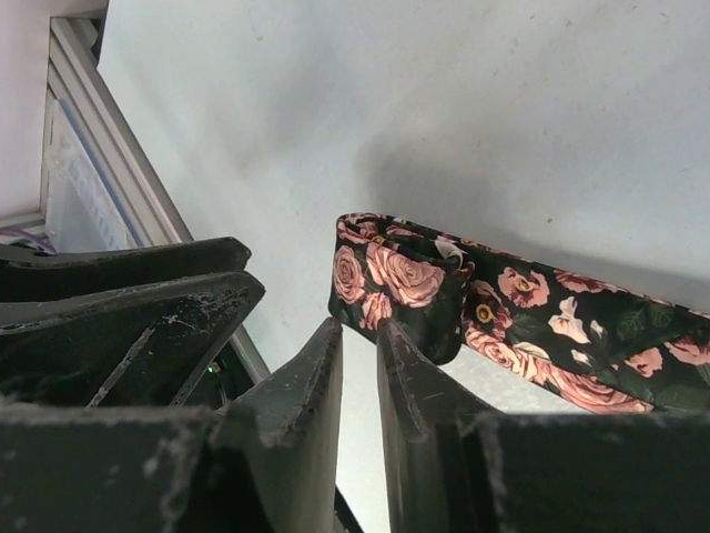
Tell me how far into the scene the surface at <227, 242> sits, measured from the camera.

Roughly 20.6 cm.

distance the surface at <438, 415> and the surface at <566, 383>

Looks like 11.0 cm.

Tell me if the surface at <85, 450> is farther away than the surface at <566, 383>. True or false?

false

